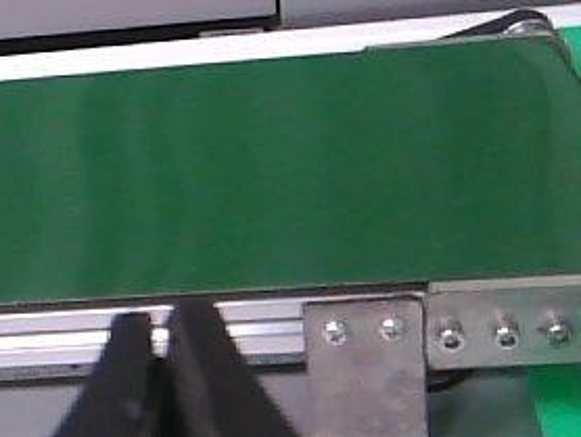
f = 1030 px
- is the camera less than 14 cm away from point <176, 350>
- Yes.
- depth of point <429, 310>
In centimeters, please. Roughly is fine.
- 30 cm.
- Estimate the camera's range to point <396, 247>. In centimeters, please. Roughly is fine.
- It's about 31 cm away.
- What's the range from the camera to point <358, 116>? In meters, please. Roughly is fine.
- Close to 0.38 m.
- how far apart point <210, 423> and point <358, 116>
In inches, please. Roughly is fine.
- I'd say 12 in.
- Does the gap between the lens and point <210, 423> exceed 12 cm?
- No.
